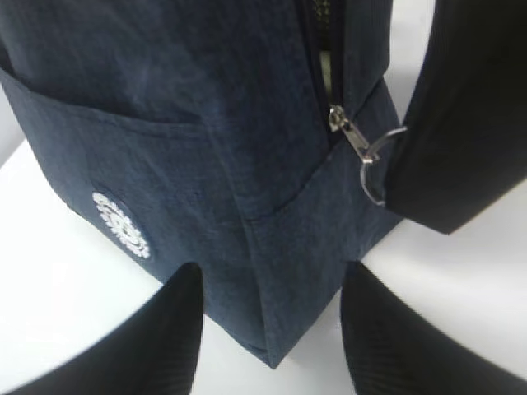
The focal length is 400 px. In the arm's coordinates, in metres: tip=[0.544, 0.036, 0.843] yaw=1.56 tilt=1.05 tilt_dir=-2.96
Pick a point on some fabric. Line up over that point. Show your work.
Fabric: pixel (174, 110)
Spot straight below the gripper: (332, 369)
Offset right in the image ≈ -0.016 m
Offset up in the image ≈ 0.041 m
Image right, in the arm's axes = (cos(yaw), sin(yaw)) = (cos(1.56), sin(1.56)) = (0.011, 1.000)
Image up, in the arm's axes = (-sin(yaw), cos(yaw)) = (-1.000, 0.011)
Move = offset right × image right + offset up × image up = -0.016 × (0.011, 1.000) + 0.041 × (-1.000, 0.011) = (-0.041, -0.016) m
New position = tip + move = (0.544, 0.036) + (-0.041, -0.016) = (0.503, 0.020) m
Distance to move = √((-0.041)² + (-0.016)²) = 0.044 m
Lined up already (within 0.02 m)? 0.044 ≥ 0.02, so no
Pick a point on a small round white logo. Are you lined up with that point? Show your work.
Small round white logo: pixel (119, 224)
Spot straight below the gripper: (332, 369)
Offset right in the image ≈ -0.087 m
Offset up in the image ≈ 0.057 m
Image right, in the arm's axes = (cos(yaw), sin(yaw)) = (cos(1.56), sin(1.56)) = (0.011, 1.000)
Image up, in the arm's axes = (-sin(yaw), cos(yaw)) = (-1.000, 0.011)
Move = offset right × image right + offset up × image up = -0.087 × (0.011, 1.000) + 0.057 × (-1.000, 0.011) = (-0.058, -0.086) m
New position = tip + move = (0.544, 0.036) + (-0.058, -0.086) = (0.486, -0.050) m
Distance to move = √((-0.058)² + (-0.086)²) = 0.104 m
Lined up (within 0.02 m)? 0.104 ≥ 0.02, so no
